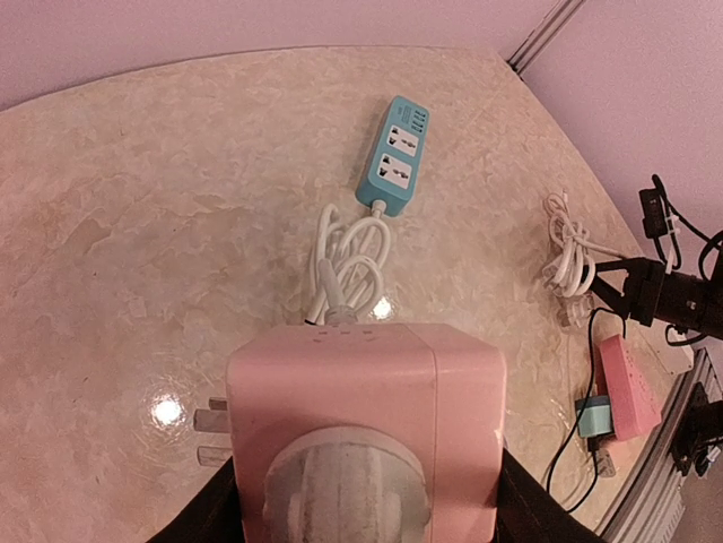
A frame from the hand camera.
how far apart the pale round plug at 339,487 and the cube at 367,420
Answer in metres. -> The distance is about 0.018 metres.
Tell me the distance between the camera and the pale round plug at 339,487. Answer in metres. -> 0.060 metres.
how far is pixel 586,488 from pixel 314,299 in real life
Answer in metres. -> Roughly 0.371 metres in a straight line.
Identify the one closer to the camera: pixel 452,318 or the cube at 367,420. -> The cube at 367,420 is closest.
